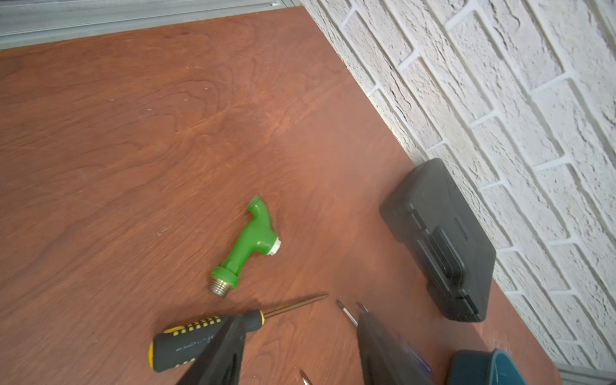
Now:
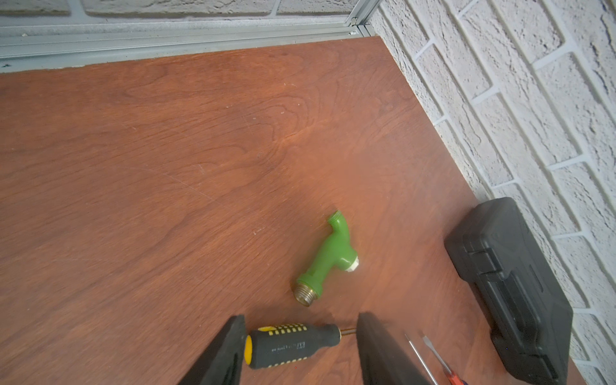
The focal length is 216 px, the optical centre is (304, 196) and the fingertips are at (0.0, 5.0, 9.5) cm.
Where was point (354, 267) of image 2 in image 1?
[274, 249]
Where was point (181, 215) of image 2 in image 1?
[59, 228]
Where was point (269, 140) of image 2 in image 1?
[171, 131]
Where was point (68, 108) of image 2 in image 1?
out of view
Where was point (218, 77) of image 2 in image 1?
[97, 67]
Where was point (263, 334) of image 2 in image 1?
[166, 336]
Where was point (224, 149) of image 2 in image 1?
[111, 148]
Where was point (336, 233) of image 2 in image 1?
[255, 219]
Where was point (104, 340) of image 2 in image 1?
out of view
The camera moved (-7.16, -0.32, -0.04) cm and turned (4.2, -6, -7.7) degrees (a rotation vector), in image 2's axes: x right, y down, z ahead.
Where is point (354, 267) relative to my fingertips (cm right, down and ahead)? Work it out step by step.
In image 1: (274, 249)
Lens distortion: small
Without the rotation = (274, 249) rotated by (-4.2, 6, 7.7) degrees = (288, 262)
Shift in x = 288 - 354 = -66 px
Pixels from centre = 288 - 304 = -16 px
Depth = (focal length * move right - pixels from centre * move ahead) / shift = (216 * (-7.16) - (-16) * (-0.04)) / (-66) = (-1546.56 - 0.64) / (-66) = -1547.2 / (-66) = 23.4 cm
Right of the camera: about 5.4 cm
Down from the camera: about 7.2 cm
From the fingertips = (right, down, depth) - fingertips = (5.4, 7.2, 23.4) - (0.0, 5.0, 9.5) = (5.4, 2.2, 13.9) cm
Between the fingers? no
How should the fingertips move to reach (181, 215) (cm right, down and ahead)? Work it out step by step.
In image 1: (59, 228)
Lens distortion: small
Without the rotation = (59, 228) rotated by (-4.2, 6, 7.7) degrees = (101, 211)
Shift in x = 101 - 181 = -80 px
Pixels from centre = 101 - 304 = -203 px
Depth = (focal length * move right - pixels from centre * move ahead) / shift = (216 * (-7.16) - (-203) * (-0.04)) / (-80) = (-1546.56 - 8.12) / (-80) = -1554.68 / (-80) = 19.4 cm
Right of the camera = (x - centre x) * depth / focal length = (181 - 304) * 19.4 / 216 = -11.0 cm
Down from the camera = (y - centre y) * depth / focal length = (215 - 196) * 19.4 / 216 = 1.7 cm
From the fingertips = (right, down, depth) - fingertips = (-11.0, 1.7, 19.4) - (0.0, 5.0, 9.5) = (-11.0, -3.3, 9.9) cm
Between the fingers? no
